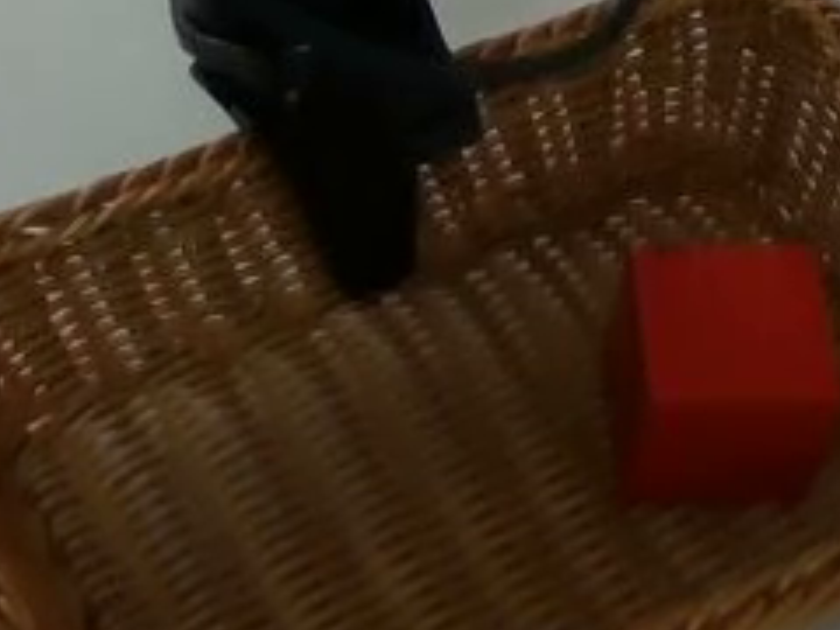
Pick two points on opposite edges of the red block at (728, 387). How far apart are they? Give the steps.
Actual size ≈ 6.9 cm
Edge pixels: (728, 246), (728, 502)
Size in the image = 502 - 246 = 256 px
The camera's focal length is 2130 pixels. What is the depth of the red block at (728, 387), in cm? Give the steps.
Depth = focal length × actual size / size in the image = 2130 × 6.9 / 256 = 57.4 cm
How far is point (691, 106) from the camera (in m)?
0.655
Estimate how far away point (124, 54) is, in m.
0.694
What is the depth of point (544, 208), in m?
0.641
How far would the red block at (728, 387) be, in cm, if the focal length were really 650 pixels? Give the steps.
Depth = focal length × actual size / size in the image = 650 × 6.9 / 256 = 17.5 cm
